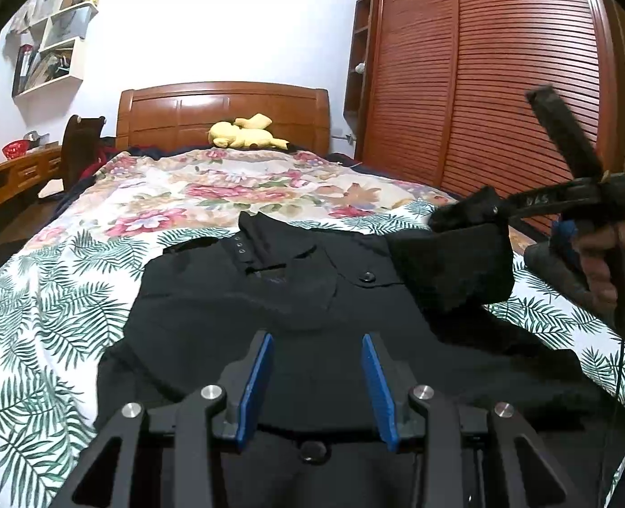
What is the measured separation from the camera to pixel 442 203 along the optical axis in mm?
749

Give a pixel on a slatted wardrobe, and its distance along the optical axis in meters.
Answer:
[480, 80], 0.793 meters

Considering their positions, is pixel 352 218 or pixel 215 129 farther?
pixel 215 129

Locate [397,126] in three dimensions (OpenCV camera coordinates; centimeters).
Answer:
(46.0, -70.4, 135.1)

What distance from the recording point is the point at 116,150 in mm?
1243

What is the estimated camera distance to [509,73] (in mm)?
655

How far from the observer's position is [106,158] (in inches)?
44.73

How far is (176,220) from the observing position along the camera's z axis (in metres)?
0.60

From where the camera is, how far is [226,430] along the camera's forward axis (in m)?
0.06

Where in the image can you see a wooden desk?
(6, 184)

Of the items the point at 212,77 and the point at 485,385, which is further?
the point at 212,77

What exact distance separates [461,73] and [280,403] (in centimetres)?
129.5

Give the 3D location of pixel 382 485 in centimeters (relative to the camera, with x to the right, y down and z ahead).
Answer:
(4.4, 14.8, 12.7)

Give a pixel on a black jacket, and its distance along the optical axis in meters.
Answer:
(254, 311), 0.305 meters

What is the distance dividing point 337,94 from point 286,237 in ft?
6.18

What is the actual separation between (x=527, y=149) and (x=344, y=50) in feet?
5.56

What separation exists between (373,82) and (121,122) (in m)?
1.63

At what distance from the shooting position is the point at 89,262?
1.233 ft

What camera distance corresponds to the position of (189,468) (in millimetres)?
45

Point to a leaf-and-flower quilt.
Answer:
(51, 293)

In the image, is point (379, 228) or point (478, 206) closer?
point (478, 206)

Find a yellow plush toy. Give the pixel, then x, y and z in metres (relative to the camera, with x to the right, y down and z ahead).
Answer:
(245, 135), at (-0.401, -0.712, 1.517)
